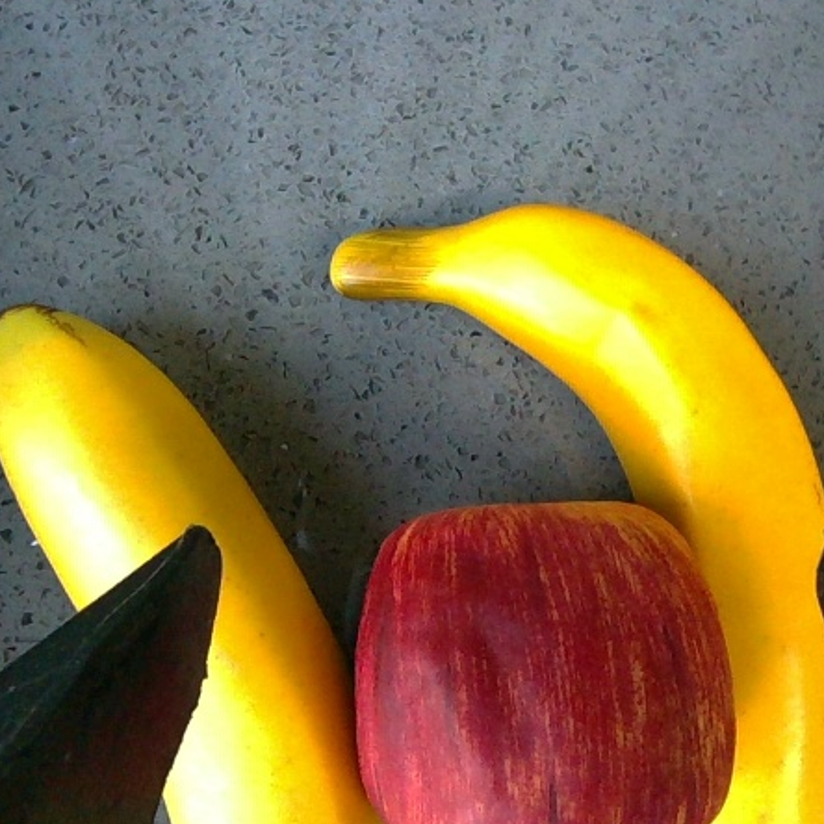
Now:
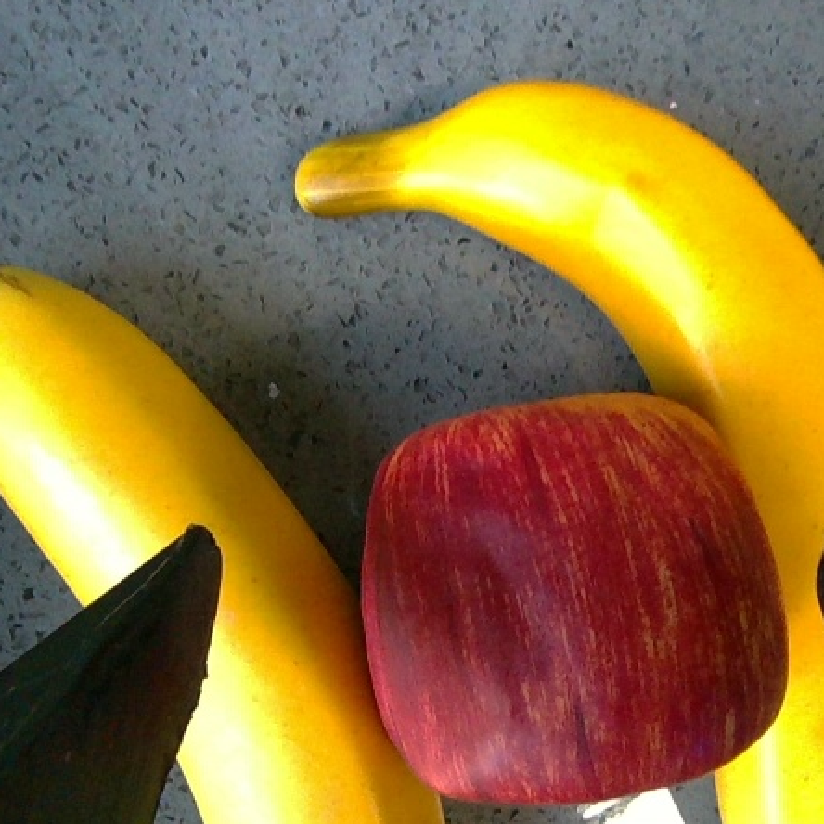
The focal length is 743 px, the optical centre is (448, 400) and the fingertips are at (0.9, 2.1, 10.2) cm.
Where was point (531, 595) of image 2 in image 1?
[521, 681]
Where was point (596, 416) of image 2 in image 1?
[591, 525]
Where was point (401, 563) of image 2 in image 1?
[404, 636]
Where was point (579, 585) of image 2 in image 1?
[564, 677]
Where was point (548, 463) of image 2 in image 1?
[546, 563]
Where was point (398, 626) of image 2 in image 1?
[394, 693]
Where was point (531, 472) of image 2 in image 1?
[531, 570]
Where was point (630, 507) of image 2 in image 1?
[613, 611]
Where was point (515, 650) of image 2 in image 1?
[501, 729]
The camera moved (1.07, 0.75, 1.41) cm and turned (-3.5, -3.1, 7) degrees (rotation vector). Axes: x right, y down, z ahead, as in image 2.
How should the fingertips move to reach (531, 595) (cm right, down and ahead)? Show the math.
Same point in image 1: (521, 681)
Lens distortion: small
With the camera's turn undone = (521, 681) rotated by (3.5, 3.1, -7) degrees = (590, 619)
Disparity in x = 590 - 531 = 59 px
Pixels from centre = 590 - 448 = 142 px
Depth = (focal length × move right - pixels from centre × move ahead) / disparity = (743 × 1.07 - 142 × 1.41) / 59 = (795.01 - 200.22) / 59 = 594.79 / 59 = 10.1 cm
Right of the camera = (x - centre x) × depth / focal length = (531 - 448) × 10.1 / 743 = 1.1 cm
Down from the camera = (y - centre y) × depth / focal length = (595 - 400) × 10.1 / 743 = 2.7 cm
From the fingertips = (right, down, depth) - fingertips = (1.1, 2.7, 10.1) - (0.9, 2.1, 10.2) = (0.2, 0.6, -0.1) cm
Would closing now pinch that exact spot? yes
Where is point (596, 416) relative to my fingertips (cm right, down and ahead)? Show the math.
Same point in image 1: (591, 525)
Lens distortion: small
With the camera's turn undone = (591, 525) rotated by (3.5, 3.1, -7) degrees = (643, 459)
Disparity in x = 643 - 596 = 47 px
Pixels from centre = 643 - 448 = 195 px
Depth = (focal length × move right - pixels from centre × move ahead) / disparity = (743 × 1.07 - 195 × 1.41) / 47 = (795.01 - 274.95) / 47 = 520.06 / 47 = 11.1 cm
Right of the camera = (x - centre x) × depth / focal length = (596 - 448) × 11.1 / 743 = 2.2 cm
Down from the camera = (y - centre y) × depth / focal length = (416 - 400) × 11.1 / 743 = 0.2 cm
From the fingertips = (right, down, depth) - fingertips = (2.2, 0.2, 11.1) - (0.9, 2.1, 10.2) = (1.3, -1.9, 0.9) cm
Would closing now pinch that exact spot? no
